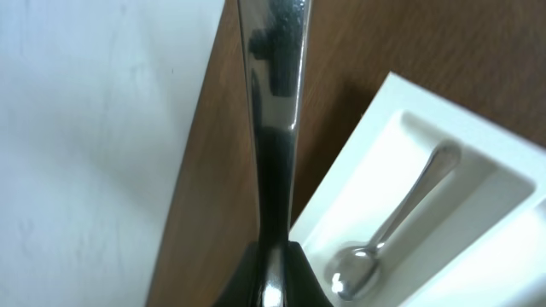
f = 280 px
Looking at this photo, what's the depth of the surface at column 33, row 88? I need it in cm. No need to be exact. Reply in plain English. -> The estimated depth of the surface at column 33, row 88 from the camera is 22 cm.
So how much further back is the surface at column 136, row 110 than the surface at column 295, row 38, then? I need it in cm. No need to be exact. Reply in plain English. -> From the camera, the surface at column 136, row 110 is more distant than the surface at column 295, row 38 by 25 cm.
Tell me the distance from the camera to the surface at column 462, row 97. I need it in cm. No need to be exact. Reply in plain English. -> The surface at column 462, row 97 is at a depth of 22 cm.
What's the depth of the surface at column 448, row 217 in this frame? I need it in cm. No need to be exact. Reply in plain English. -> In this image, the depth of the surface at column 448, row 217 is roughly 24 cm.
Roughly how far is the surface at column 462, row 97 from the surface at column 448, row 217 in the actual scene? I need it in cm. No need to be exact. Reply in plain English. -> In the real scene, the surface at column 462, row 97 and the surface at column 448, row 217 are separated by 10 cm, point to point.
Which of the surface at column 167, row 230 or the surface at column 293, row 291 is the shorter distance from the camera? Reply in plain English. -> Checking the surface at column 167, row 230 against the surface at column 293, row 291, the one with less depth is the surface at column 293, row 291.
